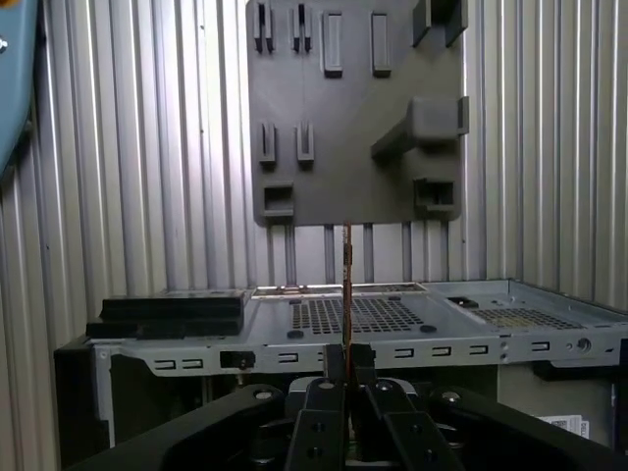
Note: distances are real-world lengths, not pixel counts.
What distance is there between the spot at [596, 199] and the spot at [541, 316]? 184 mm
Point to the fixture plate. [353, 129]
